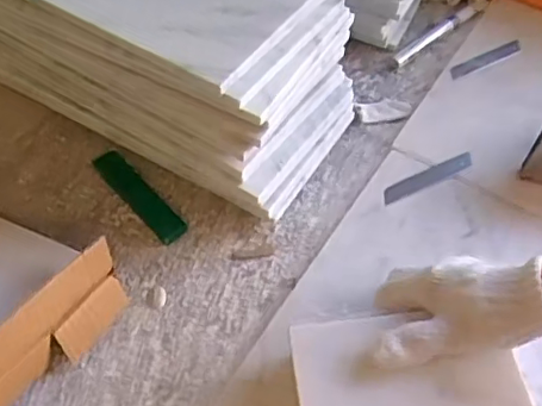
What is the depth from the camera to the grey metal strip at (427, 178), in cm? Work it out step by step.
Opposite edges: (383, 197), (471, 158)
True size across the view ≈ 8.9 cm
Apparent size = √((471 - 383)² + (197 - 158)²) = 96 px
Focal length ≈ 680 px
Distance from the camera = focal length · true size / apparent size = 680 · 8.9 / 96 = 63.0 cm
